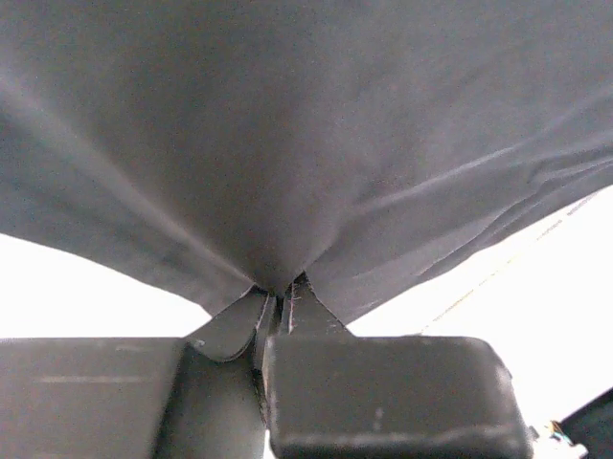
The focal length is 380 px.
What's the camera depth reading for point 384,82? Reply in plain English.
Seen from the camera, point 384,82 lies at a depth of 15.1cm.

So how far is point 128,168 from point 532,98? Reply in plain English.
The segment joining point 128,168 and point 532,98 has a length of 18.2cm.

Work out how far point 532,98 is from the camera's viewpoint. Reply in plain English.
Point 532,98 appears at a camera distance of 17.7cm.

